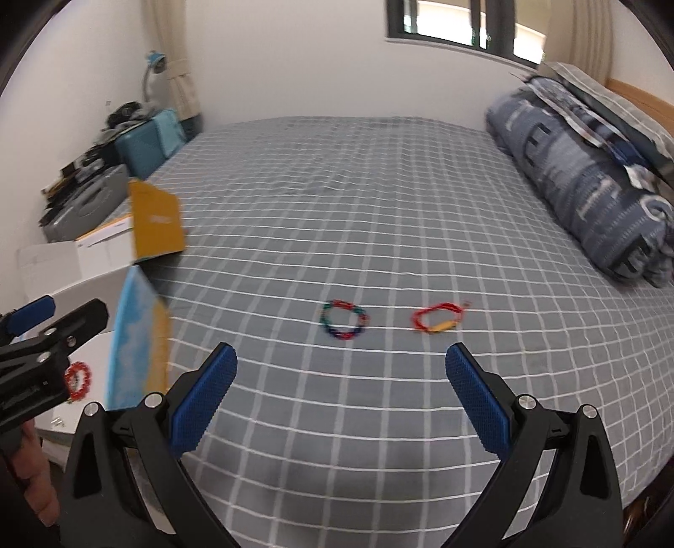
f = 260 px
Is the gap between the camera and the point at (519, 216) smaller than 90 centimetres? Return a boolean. True
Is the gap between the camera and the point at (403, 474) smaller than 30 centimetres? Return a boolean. True
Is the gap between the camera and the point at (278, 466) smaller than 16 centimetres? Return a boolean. False
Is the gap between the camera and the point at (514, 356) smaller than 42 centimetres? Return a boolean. True
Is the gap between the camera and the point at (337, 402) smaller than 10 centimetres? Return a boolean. False
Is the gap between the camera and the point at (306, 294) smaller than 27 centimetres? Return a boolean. False
